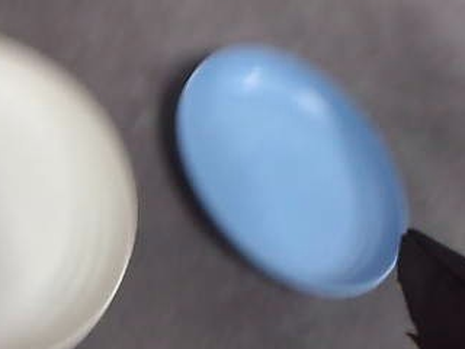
Where does the blue plate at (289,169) sit, left or right, with respect to the gripper? Format: JSON
=> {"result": "right"}
Question for the scene: gripper goes 270 mm ahead in its facing direction — is the blue plate still beyond it? Format: JSON
=> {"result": true}
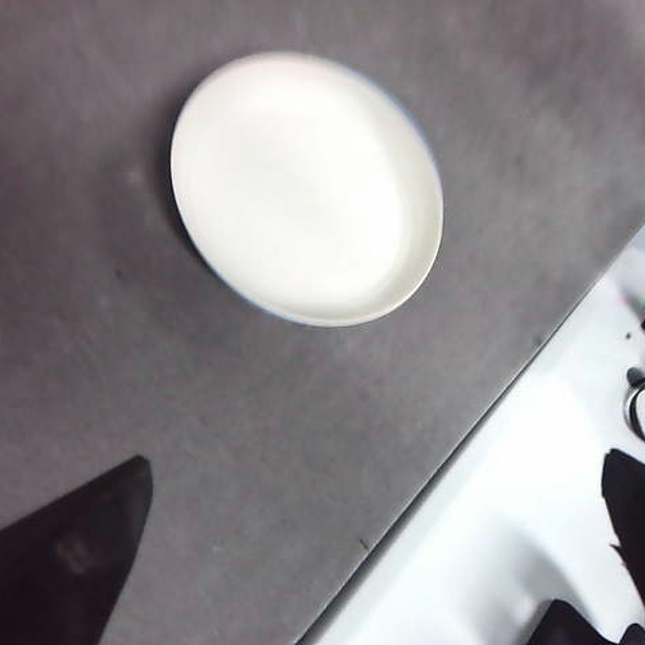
Where does the white plate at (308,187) sit, left or right, with respect to the gripper? Format: JSON
=> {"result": "left"}
Question for the scene: gripper goes 650 mm ahead in its facing direction — is the white plate still beyond it? Format: JSON
=> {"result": false}
